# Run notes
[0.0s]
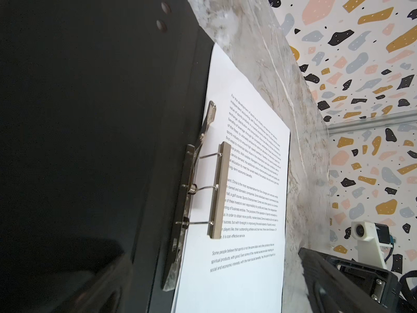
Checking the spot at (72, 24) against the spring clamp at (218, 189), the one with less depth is the spot at (72, 24).
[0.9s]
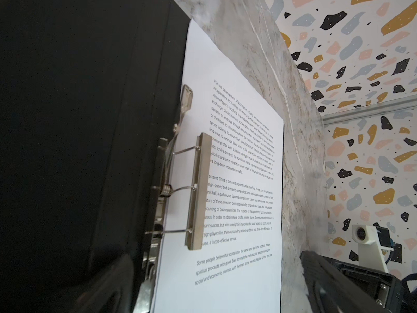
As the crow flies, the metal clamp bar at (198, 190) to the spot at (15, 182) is 0.08 m.
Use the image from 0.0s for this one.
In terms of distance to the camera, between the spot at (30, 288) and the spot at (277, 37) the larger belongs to the spot at (277, 37).
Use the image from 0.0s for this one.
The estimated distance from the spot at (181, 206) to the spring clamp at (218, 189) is 0.03 m.
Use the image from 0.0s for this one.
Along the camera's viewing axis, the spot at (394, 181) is 0.55 m out.
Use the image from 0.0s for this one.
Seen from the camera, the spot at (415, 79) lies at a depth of 0.44 m.
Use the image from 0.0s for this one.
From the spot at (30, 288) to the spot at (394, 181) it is 0.84 m.
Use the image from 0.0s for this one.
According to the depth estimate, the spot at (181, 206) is 0.13 m from the camera.
